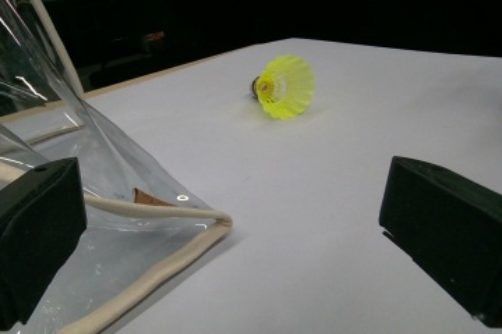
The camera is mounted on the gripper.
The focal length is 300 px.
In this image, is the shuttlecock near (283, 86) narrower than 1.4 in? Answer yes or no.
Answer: No
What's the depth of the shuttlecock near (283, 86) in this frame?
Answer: ~32.6 cm
